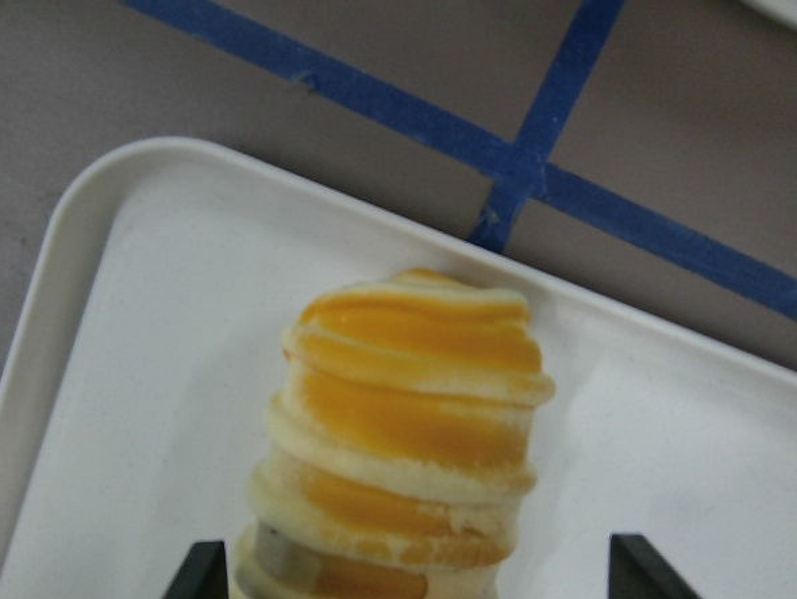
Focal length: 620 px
> Question for the scene: gripper goes 1.1in ahead in its facing direction — is the plate at <185, 249> still beyond it? True or false?
false
> So is the plate at <185, 249> left of the fingers, or right of them?
left
> Find the gripper-frame vertical offset from the pointing axis to the plate at <185, 249>. (Unit: inches)
3.1in up
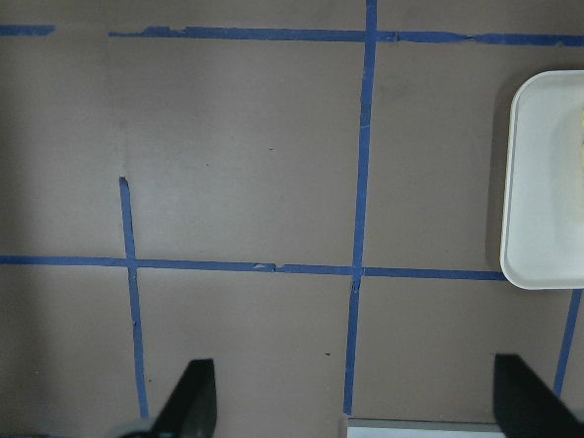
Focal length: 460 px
> Question for the scene: gripper goes 5in ahead in its facing direction — is the plate at <550, 250> still beyond it? True or false?
true
> So is the plate at <550, 250> left of the fingers, or right of them?
right
